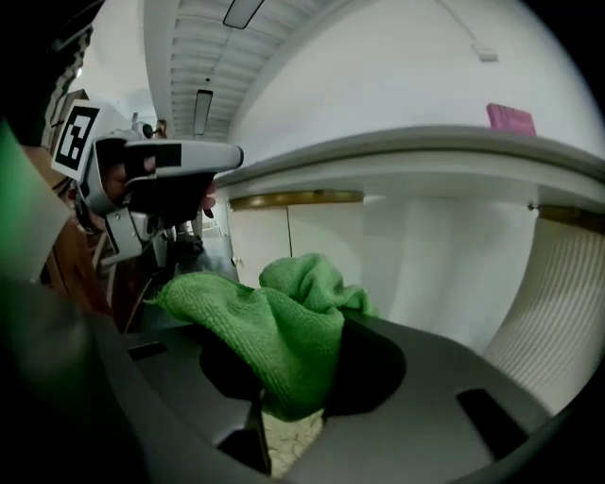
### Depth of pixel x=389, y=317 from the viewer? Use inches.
23.8in

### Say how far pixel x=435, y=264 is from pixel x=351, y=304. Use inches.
23.6in

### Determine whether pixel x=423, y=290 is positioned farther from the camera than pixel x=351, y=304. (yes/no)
Yes

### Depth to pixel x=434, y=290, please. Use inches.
17.4in

